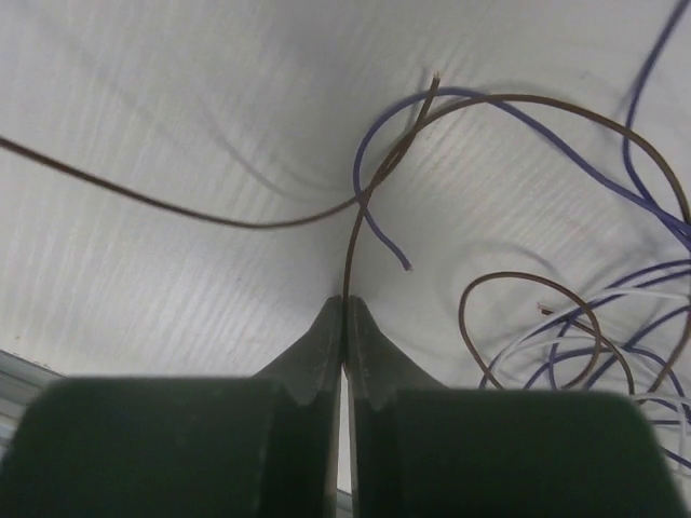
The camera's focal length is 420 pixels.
Input: Depth comparison between the point at (593, 366) and the point at (476, 85): which is farther?
A) the point at (593, 366)
B) the point at (476, 85)
Output: A)
Input: What is the depth value of the point at (351, 177)?
A) 7.8 cm
B) 39.3 cm
C) 13.4 cm
D) 23.0 cm
Output: C)
Input: How far does the point at (484, 57) lie from the point of view of this shot?
A) 12.0 cm
B) 7.1 cm
Output: A)
Input: Could you estimate how far the point at (428, 87) is from the camera?
A) 7.3 cm
B) 2.5 cm
C) 4.3 cm
D) 12.3 cm
Output: D)
Input: Does the point at (100, 153) sit beyond the 7.2 cm mark from the camera?
A) No
B) Yes
Output: B)
Input: At what distance from the camera does the point at (106, 106) appear?
A) 12.2 cm
B) 17.3 cm
C) 24.4 cm
Output: A)
Input: How far is the point at (428, 87) away from the point at (593, 366)?
A) 25.8 cm
B) 6.6 cm
C) 13.0 cm
Output: C)
Input: Say how far the point at (106, 106) is from the point at (484, 57).
A) 1.2 cm
B) 2.5 cm
C) 11.0 cm
D) 5.2 cm
Output: C)
